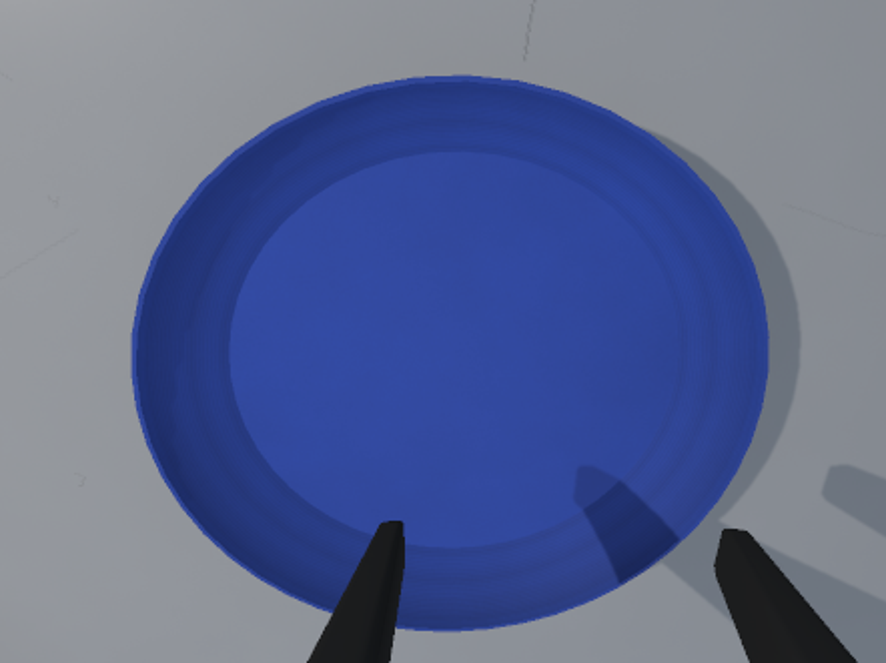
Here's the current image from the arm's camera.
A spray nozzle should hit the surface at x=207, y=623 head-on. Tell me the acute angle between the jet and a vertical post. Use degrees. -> 0
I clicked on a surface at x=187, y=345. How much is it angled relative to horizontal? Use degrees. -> 41
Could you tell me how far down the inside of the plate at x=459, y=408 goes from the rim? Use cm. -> 1.5
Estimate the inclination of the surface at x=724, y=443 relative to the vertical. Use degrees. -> 41
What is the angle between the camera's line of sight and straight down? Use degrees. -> 25
